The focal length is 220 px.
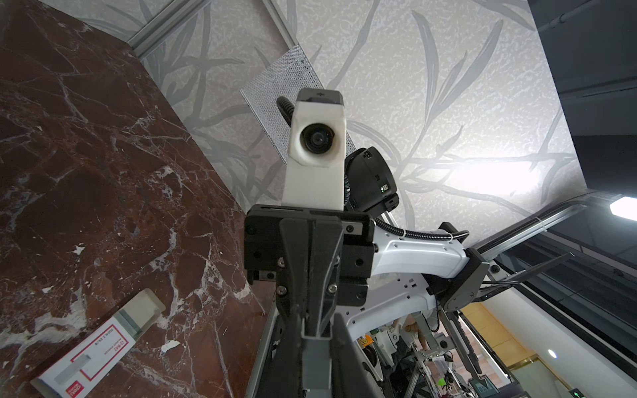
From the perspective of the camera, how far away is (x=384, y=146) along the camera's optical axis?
26.59 inches

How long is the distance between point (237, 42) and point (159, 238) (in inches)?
21.00

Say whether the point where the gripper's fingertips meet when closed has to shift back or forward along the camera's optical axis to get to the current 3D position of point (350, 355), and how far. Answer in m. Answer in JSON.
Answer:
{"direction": "back", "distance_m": 0.025}

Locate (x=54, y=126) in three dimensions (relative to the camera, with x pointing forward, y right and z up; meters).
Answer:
(0.309, -0.365, 0.093)

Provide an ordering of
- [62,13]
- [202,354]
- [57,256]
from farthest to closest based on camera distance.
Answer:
[62,13] > [202,354] > [57,256]

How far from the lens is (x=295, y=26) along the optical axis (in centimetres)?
61.0

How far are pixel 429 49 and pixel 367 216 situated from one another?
65.2cm

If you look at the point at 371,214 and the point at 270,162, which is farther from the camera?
the point at 270,162

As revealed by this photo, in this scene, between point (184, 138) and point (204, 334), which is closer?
point (204, 334)

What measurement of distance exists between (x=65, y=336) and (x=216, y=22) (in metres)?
0.700

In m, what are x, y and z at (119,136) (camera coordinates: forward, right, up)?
(0.402, -0.357, 0.105)

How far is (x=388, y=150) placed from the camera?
678 millimetres

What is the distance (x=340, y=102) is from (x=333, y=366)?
0.120 m

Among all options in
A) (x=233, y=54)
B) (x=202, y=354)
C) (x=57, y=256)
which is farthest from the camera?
(x=233, y=54)

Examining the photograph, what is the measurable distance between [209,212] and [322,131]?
469mm

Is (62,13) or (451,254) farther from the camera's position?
(62,13)

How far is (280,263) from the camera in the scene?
160 millimetres

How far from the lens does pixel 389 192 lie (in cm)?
24.2

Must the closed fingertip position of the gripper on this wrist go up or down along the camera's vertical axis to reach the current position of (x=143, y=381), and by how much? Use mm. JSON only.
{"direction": "down", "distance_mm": 147}

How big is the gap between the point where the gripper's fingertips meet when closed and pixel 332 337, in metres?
0.019

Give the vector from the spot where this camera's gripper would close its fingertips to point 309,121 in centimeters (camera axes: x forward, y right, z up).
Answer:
(3.7, -0.4, 9.3)

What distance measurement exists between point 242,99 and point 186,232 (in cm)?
40.5

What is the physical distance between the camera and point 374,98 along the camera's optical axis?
2.122 feet

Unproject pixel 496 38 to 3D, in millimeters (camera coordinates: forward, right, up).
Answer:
(607, 487, 405)

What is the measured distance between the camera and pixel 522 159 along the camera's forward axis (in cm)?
67.6

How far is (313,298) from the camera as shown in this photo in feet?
0.367

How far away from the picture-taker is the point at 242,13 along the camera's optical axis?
607mm
